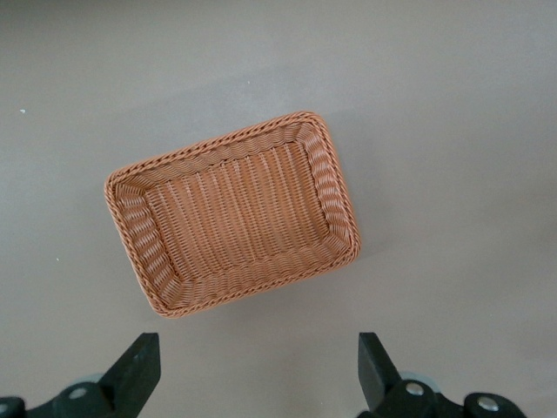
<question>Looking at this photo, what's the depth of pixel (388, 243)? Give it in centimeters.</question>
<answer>The depth is 58.5 cm.</answer>
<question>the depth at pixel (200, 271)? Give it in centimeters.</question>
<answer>The camera is 57.3 cm from pixel (200, 271).</answer>
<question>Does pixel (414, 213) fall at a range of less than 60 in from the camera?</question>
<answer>yes</answer>
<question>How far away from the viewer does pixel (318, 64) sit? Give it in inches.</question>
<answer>Estimated at 21.0 in.</answer>
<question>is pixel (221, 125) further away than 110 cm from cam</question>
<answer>no</answer>
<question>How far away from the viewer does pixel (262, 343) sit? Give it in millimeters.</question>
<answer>Around 599 mm.</answer>
